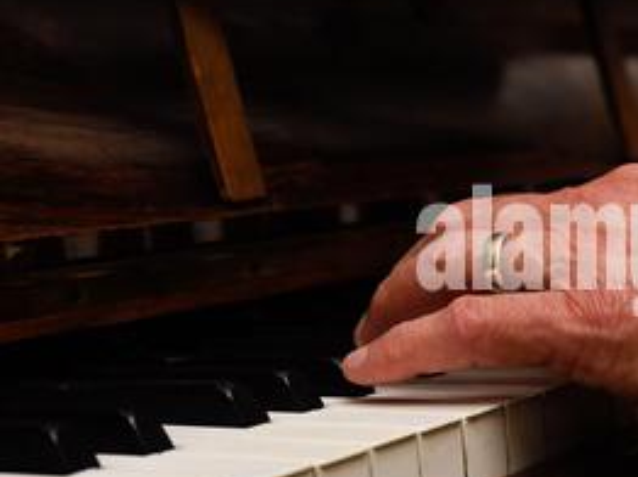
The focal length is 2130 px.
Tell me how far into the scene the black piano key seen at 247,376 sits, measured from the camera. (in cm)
Its depth is about 60.6 cm.

